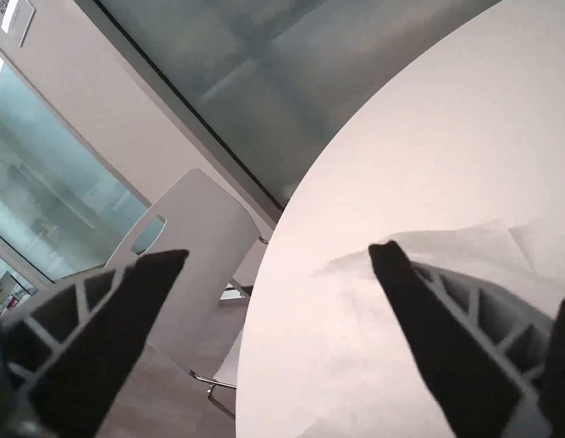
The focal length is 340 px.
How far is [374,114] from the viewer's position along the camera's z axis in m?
0.538

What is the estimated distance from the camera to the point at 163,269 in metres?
0.112

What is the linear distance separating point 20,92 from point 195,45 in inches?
43.54

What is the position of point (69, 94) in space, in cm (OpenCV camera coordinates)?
(-76.2, -42.7, 107.6)

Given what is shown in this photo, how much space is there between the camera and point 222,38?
0.852 meters

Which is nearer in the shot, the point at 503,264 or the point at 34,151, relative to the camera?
the point at 503,264

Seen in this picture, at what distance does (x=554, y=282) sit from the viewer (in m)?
0.200

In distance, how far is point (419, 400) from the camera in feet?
0.701

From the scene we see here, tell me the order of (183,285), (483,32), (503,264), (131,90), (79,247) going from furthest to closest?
(79,247) → (131,90) → (183,285) → (483,32) → (503,264)

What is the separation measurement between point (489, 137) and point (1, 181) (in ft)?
9.488

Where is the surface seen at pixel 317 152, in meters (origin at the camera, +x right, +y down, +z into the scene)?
(0.113, -0.206, 1.046)

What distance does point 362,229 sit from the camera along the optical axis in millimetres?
367

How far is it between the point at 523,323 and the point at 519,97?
37.2 cm

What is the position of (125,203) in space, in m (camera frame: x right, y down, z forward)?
(-0.830, -0.068, 1.739)

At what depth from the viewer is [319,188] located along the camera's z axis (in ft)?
1.612

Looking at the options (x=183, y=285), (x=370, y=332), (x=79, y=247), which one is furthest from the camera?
(x=79, y=247)

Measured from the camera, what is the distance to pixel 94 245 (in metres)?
2.310

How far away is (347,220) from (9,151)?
2271 millimetres

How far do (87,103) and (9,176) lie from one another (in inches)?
60.32

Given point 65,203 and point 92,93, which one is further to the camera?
point 65,203

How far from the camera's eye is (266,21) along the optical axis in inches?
30.79

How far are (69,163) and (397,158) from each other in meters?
1.781

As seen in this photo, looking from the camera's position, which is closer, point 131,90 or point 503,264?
point 503,264
